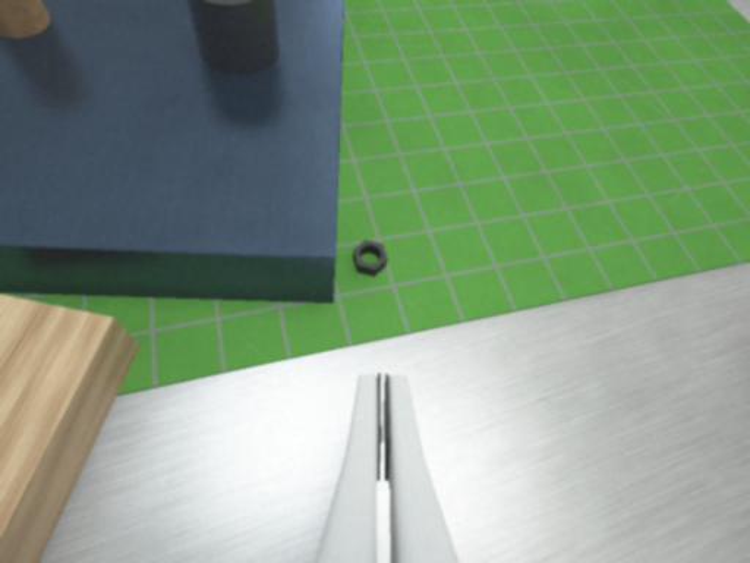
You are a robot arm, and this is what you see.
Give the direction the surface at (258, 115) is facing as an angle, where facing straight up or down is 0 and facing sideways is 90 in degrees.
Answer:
0°.
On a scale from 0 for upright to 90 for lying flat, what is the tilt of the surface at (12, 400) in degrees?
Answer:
90°.
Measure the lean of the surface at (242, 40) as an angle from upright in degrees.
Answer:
0°.
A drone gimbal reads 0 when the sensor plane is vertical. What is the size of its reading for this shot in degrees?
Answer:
60°.
